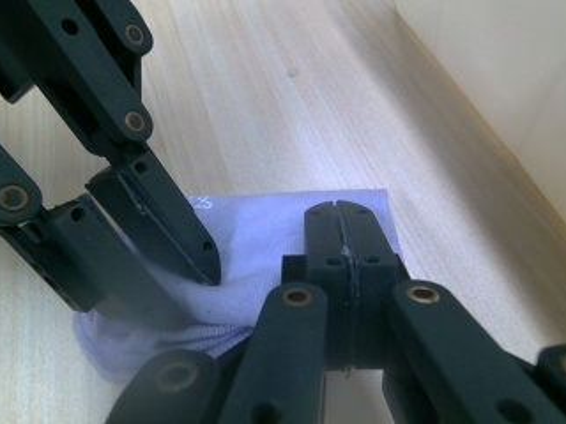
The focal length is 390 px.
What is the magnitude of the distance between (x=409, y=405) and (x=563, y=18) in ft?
0.319

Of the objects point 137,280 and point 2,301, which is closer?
point 137,280

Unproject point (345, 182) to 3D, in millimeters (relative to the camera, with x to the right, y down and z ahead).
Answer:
(24, -11, 144)

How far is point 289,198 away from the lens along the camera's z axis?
0.369ft

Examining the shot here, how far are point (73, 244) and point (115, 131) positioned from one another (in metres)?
0.030

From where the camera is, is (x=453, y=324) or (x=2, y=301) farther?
(x=2, y=301)

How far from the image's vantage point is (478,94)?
0.460ft

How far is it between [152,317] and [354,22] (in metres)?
0.165

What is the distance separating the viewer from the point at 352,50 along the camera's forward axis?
177 mm

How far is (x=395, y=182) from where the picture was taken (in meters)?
0.140

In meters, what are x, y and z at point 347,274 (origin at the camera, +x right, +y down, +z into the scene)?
(0.012, 0.011, 0.070)

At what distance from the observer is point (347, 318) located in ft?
0.234

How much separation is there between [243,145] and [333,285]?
102mm

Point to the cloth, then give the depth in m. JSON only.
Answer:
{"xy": [273, 239], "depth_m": 0.100}

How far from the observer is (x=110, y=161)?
0.101m

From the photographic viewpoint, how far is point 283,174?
5.91 inches

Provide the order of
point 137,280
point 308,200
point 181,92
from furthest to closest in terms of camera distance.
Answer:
point 181,92
point 308,200
point 137,280

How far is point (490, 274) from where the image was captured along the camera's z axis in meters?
0.119
